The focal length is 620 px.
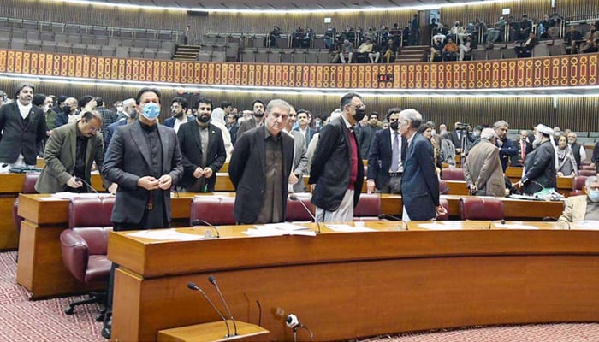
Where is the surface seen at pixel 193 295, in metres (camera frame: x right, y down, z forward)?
(-0.51, 0.61, 3.01)

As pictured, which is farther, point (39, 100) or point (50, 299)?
point (39, 100)

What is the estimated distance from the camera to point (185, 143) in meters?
5.15

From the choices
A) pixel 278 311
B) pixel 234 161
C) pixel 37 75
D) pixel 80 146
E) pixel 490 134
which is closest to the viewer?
pixel 278 311

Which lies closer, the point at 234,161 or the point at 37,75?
the point at 234,161

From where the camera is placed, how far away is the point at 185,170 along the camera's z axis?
4.98 m

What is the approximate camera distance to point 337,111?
20.5 ft

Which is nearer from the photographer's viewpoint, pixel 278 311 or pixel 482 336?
pixel 278 311

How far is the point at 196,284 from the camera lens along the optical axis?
9.95 ft

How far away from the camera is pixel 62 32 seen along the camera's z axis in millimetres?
20406

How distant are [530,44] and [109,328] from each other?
1447 cm

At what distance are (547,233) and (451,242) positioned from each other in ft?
2.48

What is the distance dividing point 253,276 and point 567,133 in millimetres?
9534

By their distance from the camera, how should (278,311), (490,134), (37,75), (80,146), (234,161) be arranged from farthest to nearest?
1. (37,75)
2. (490,134)
3. (80,146)
4. (234,161)
5. (278,311)

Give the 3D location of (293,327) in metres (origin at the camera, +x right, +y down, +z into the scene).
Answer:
(-0.03, 0.84, 3.31)

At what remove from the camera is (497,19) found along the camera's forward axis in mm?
19359

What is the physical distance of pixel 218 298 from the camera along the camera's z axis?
3105 mm

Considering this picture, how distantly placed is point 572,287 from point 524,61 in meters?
12.2

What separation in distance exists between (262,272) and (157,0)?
20.2 metres

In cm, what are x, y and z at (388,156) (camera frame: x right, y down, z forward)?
(85, -14, 591)

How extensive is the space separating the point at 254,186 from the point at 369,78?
14577mm

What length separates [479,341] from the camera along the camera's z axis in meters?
3.79

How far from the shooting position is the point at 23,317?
3.93 meters
